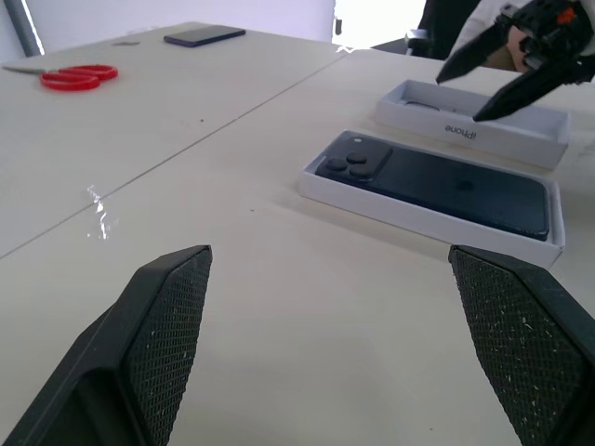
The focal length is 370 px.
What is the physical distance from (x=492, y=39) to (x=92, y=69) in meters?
0.490

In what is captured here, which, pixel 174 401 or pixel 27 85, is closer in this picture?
pixel 174 401

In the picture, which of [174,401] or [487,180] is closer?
[174,401]

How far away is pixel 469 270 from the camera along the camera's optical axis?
0.093 metres

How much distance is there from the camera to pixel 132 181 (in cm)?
29.1

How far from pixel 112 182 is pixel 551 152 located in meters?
0.383

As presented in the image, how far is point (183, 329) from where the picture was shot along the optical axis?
0.261 ft

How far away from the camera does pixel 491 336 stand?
0.081m

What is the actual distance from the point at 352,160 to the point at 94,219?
187mm

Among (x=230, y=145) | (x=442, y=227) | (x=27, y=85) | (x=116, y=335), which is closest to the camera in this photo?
(x=116, y=335)

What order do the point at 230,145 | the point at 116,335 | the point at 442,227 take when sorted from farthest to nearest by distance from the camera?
the point at 230,145, the point at 442,227, the point at 116,335

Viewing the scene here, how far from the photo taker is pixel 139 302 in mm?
66

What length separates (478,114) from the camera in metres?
0.324

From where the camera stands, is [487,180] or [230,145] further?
[230,145]

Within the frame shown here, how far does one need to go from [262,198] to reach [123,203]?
0.102 metres

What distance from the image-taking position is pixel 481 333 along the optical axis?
0.283ft

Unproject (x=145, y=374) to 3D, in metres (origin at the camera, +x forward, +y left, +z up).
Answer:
(0.062, 0.026, -0.026)

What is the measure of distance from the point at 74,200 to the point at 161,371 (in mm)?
250

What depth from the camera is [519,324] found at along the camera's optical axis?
0.071m

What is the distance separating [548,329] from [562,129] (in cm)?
38.7

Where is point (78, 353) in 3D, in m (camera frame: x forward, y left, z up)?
(0.059, 0.036, -0.021)

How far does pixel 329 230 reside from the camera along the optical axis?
25.2 cm

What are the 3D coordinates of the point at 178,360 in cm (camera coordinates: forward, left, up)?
(7.7, 2.5, -2.8)
